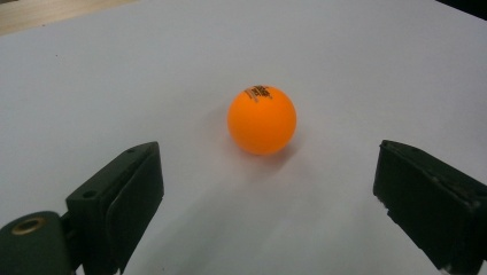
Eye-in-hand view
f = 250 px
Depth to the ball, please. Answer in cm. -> It's 13.0 cm away.
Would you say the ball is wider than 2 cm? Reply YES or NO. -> YES
